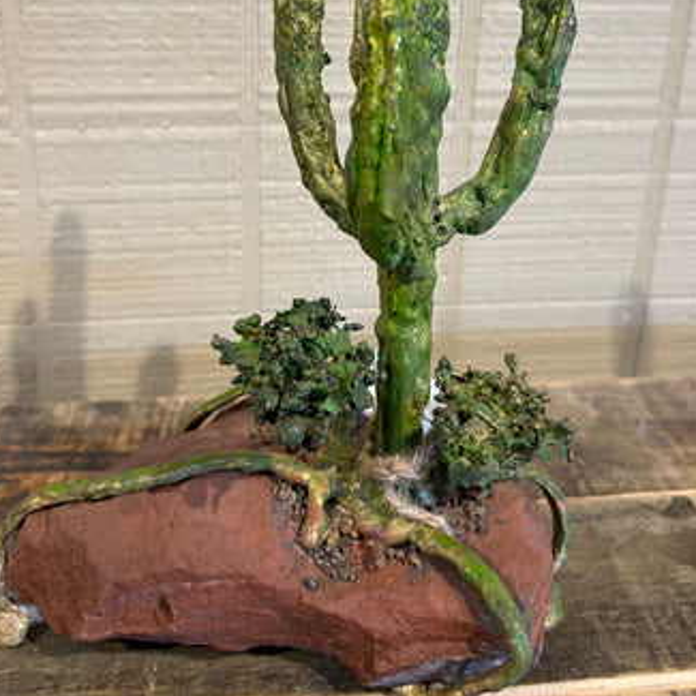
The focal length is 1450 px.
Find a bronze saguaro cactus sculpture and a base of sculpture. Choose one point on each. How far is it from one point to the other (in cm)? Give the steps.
Bronze saguaro cactus sculpture: pixel (414, 84), depth ≈ 50.8 cm
Base of sculpture: pixel (270, 575), depth ≈ 55.2 cm
Offset in the image plane ≈ 19.1 cm
Depth offset = 55.2 - 50.8 = 4.4 cm
Total distance = sqrt(offset in the image plane^2 + depth offset^2) = sqrt(19.1^2 + 4.4^2) = 19.6 cm
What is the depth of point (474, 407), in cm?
56.7
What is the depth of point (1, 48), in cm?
77.0
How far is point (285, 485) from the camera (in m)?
0.568
